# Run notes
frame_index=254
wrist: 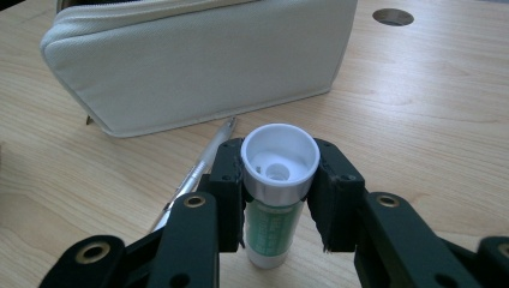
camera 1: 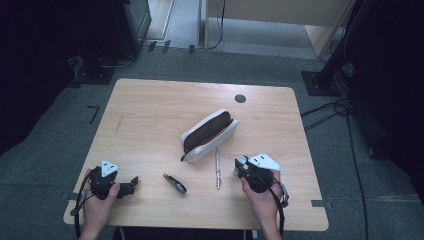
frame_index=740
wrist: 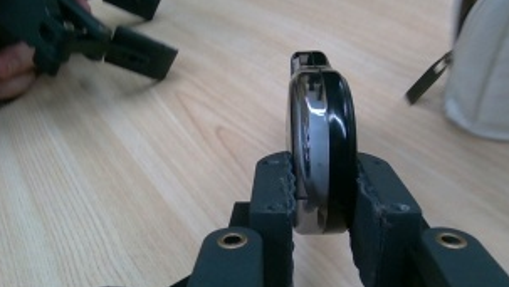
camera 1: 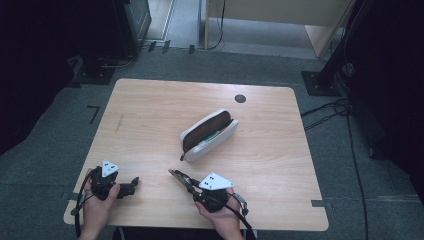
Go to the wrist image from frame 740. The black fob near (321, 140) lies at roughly eighty-eight millimetres from the camera.
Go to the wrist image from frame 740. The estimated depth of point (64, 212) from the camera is one hundred ninety millimetres.
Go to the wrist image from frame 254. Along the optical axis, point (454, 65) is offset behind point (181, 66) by eighty-eight millimetres.
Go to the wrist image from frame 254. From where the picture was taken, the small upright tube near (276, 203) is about eighty-four millimetres away.
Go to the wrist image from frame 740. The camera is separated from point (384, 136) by one hundred seventy-nine millimetres.
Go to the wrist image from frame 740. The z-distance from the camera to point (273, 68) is two hundred forty-one millimetres.
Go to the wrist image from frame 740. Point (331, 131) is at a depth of eighty-eight millimetres.
